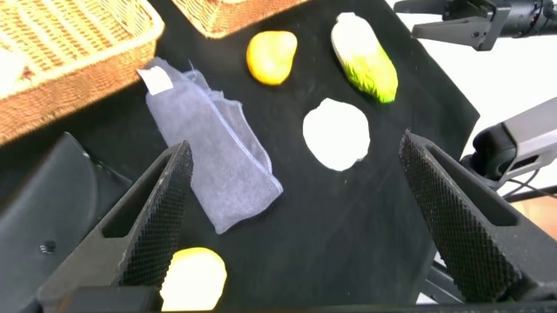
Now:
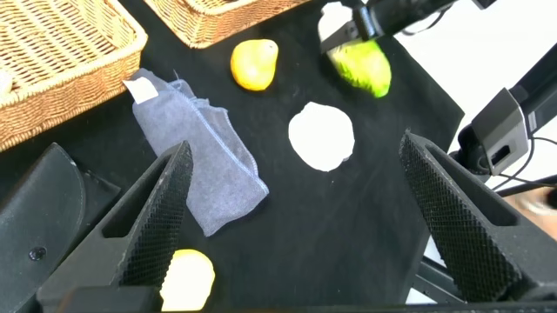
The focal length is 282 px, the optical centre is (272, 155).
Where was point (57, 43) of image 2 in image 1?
[69, 26]
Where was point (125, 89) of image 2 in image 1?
[139, 79]
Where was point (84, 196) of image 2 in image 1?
[96, 188]
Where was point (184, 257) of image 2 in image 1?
[194, 256]
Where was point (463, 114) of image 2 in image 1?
[478, 116]
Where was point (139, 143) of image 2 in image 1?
[152, 134]
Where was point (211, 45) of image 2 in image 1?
[226, 35]
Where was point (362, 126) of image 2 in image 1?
[378, 125]
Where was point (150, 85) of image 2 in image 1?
[165, 75]
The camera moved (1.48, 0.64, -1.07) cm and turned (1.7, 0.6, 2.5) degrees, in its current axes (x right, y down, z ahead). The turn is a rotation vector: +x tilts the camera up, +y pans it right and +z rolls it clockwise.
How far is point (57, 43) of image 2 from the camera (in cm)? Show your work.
Same point in image 1: (69, 26)
Lens distortion: small
Without the rotation = (69, 26) rotated by (-1.7, -0.6, -2.5) degrees = (62, 44)
Shift in x = 62 − 57 = 5 px, too small to triangulate
Depth by eye ≈ 31.9 cm
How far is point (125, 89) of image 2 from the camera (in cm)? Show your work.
Same point in image 1: (139, 79)
Lens distortion: small
Without the rotation = (139, 79) rotated by (-1.7, -0.6, -2.5) degrees = (133, 93)
Shift in x = 133 − 125 = 8 px, too small to triangulate
Depth by eye ≈ 33.8 cm
